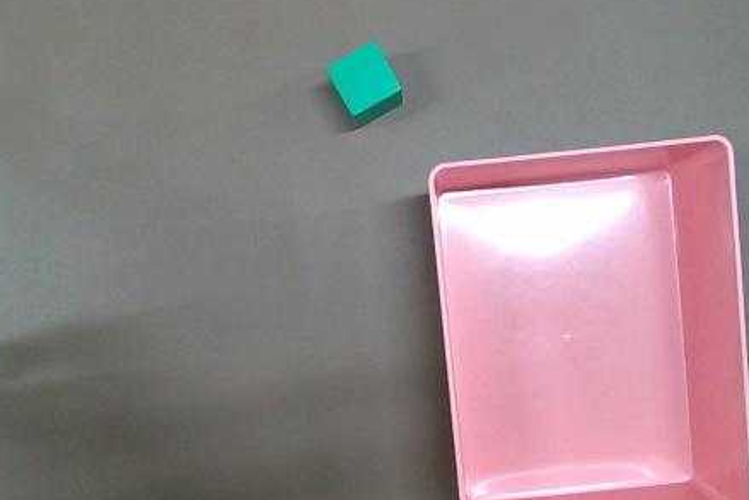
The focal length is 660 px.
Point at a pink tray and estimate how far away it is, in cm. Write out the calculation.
Pixel: (591, 263)
Edges: (448, 361), (743, 332)
Size in pixels = √((743 − 448)² + (361 − 332)²) = 296 px
Actual size ≈ 25.3 cm
Depth = focal length × actual size ÷ size in pixels = 660 × 25.3 ÷ 296 = 56.4 cm
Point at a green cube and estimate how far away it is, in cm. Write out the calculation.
Pixel: (364, 77)
Edges: (349, 53), (382, 112)
Size in pixels = √((382 − 349)² + (112 − 53)²) = 68 px
Actual size ≈ 5.7 cm
Depth = focal length × actual size ÷ size in pixels = 660 × 5.7 ÷ 68 = 55.3 cm
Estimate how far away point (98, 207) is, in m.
0.623
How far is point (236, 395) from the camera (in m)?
0.634
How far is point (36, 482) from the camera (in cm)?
64.4
